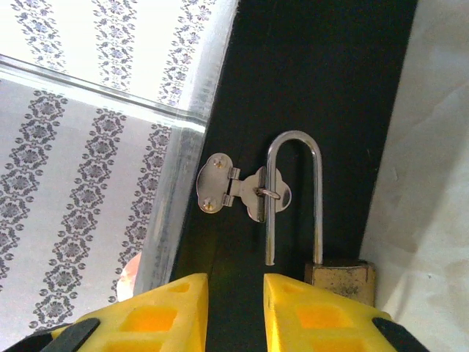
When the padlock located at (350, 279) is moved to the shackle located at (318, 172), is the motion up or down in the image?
up
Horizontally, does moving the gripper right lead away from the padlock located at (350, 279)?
no
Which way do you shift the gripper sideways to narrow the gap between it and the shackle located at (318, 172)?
right
